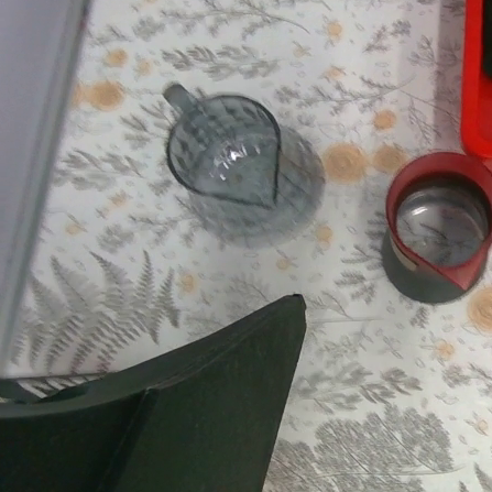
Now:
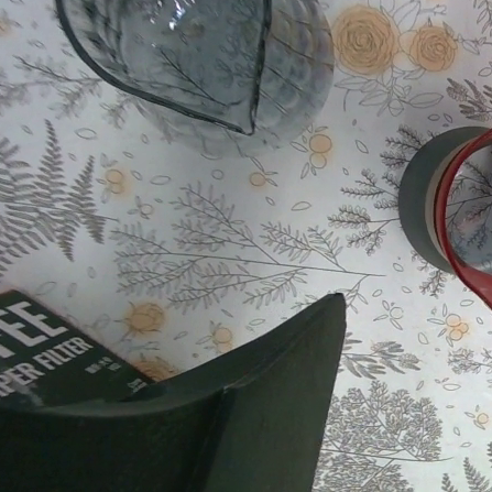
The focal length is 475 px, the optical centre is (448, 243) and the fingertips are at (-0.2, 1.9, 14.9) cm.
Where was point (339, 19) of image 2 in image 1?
[325, 153]
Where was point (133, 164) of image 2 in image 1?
[199, 269]
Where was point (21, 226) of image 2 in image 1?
[125, 325]
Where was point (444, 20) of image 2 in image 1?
[394, 141]
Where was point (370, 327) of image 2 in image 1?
[377, 360]
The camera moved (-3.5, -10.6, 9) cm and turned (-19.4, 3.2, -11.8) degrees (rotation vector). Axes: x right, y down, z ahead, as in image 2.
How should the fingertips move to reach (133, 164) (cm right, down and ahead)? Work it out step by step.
Same point in image 1: (199, 269)
Lens distortion: small
Corrected for the turn = (199, 269) rotated by (19.4, -3.2, 11.8) degrees = (165, 43)
Parallax in y = 43 - 164 = -121 px
Pixels from centre = 43 - 243 = -200 px
Depth = (focal length · move down - pixels from centre · move ahead) / parallax = (475 · (-10.6) - (-200) · 9) / (-121) = (-5035 - (-1800)) / (-121) = -3235 / (-121) = 26.7 cm
Right of the camera ≈ -17.9 cm
Down from the camera ≈ -4.5 cm
Offset = (right, down, depth) - fingertips = (-17.9, -4.5, 26.7) - (-0.2, 1.9, 14.9) = (-17.7, -6.4, 11.8) cm
Would the fingertips close on that exact spot? no
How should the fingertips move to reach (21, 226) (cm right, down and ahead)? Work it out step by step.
Same point in image 1: (125, 325)
Lens distortion: small
Corrected for the turn = (125, 325) rotated by (19.4, -3.2, 11.8) degrees = (83, 88)
Parallax in y = 88 - 226 = -138 px
Pixels from centre = 88 - 243 = -155 px
Depth = (focal length · move down - pixels from centre · move ahead) / parallax = (475 · (-10.6) - (-155) · 9) / (-138) = (-5035 - (-1395)) / (-138) = -3640 / (-138) = 26.4 cm
Right of the camera ≈ -24.1 cm
Down from the camera ≈ -1.0 cm
Offset = (right, down, depth) - fingertips = (-24.1, -1.0, 26.4) - (-0.2, 1.9, 14.9) = (-23.9, -2.9, 11.5) cm
Would the fingertips close on that exact spot? no
